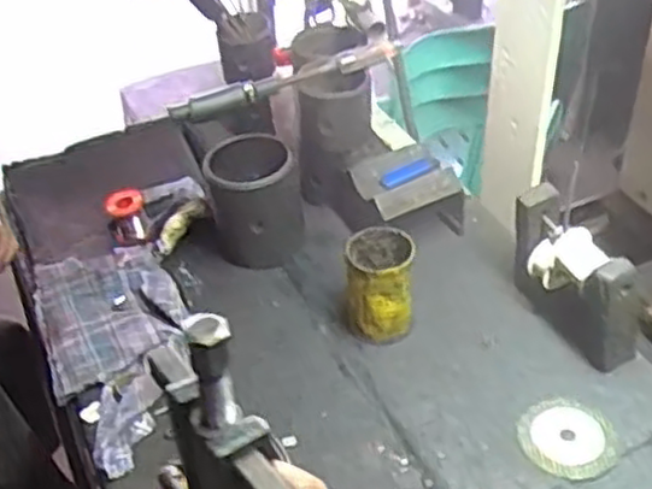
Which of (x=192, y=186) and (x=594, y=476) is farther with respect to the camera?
(x=192, y=186)

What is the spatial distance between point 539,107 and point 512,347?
1.280ft

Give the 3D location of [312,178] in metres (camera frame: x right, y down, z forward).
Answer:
(-0.018, -0.088, 1.200)

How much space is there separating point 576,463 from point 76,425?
20.73 inches

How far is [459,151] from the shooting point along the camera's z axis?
5.962ft

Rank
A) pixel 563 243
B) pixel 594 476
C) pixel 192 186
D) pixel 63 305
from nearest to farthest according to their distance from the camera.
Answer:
1. pixel 594 476
2. pixel 563 243
3. pixel 63 305
4. pixel 192 186

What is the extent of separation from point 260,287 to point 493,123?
482 millimetres

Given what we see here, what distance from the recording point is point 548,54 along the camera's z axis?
1183mm

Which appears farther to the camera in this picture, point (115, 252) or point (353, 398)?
point (115, 252)

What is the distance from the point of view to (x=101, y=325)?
41.61 inches

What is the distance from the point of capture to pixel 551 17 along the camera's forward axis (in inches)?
45.31

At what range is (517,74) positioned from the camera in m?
1.265

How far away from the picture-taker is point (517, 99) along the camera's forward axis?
4.225ft

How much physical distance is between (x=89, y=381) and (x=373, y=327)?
1.059 feet

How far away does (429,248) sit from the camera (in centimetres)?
114.0

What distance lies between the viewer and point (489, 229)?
1155 millimetres

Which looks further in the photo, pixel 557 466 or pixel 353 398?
pixel 353 398

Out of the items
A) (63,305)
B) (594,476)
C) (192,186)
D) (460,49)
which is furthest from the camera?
(460,49)

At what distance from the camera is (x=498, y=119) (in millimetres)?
1345

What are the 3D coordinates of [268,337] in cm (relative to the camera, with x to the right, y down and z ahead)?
(-6.9, 11.1, 106.4)

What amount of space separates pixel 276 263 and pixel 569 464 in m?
0.434

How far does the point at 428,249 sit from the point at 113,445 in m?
0.461

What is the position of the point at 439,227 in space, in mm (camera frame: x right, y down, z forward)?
(146, -23, 1151)
